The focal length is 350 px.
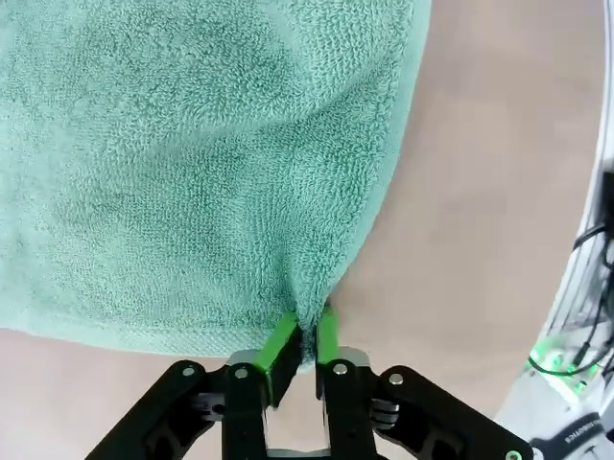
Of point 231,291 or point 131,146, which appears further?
point 231,291

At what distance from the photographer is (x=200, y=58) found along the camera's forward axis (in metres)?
0.108

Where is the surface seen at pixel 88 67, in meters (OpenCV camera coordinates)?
(-0.083, -0.065, 0.104)

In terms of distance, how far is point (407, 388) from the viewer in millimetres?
95

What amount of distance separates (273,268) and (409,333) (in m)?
0.078

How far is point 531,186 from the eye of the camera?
0.142m

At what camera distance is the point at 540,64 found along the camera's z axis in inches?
4.68

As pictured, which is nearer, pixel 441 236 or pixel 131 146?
pixel 131 146

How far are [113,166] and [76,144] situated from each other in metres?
0.021

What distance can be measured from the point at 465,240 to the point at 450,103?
6.2 centimetres

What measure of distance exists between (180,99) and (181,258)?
0.210 feet

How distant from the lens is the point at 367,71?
110 millimetres

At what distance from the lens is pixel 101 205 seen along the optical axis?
0.414 ft

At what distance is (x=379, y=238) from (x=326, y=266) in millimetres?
26

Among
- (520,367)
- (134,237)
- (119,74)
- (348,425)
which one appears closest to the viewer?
(348,425)

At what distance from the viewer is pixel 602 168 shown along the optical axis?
0.972 ft

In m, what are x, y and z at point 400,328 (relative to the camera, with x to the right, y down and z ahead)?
(0.047, 0.045, 0.164)

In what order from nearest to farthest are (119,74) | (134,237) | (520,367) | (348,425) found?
(348,425) → (119,74) → (134,237) → (520,367)

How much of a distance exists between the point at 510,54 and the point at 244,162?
0.402 ft

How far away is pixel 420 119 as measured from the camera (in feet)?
0.412

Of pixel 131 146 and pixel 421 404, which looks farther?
pixel 131 146

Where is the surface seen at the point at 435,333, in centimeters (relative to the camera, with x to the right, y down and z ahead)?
(6.7, 5.0, 16.8)

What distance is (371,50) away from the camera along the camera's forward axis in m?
0.107
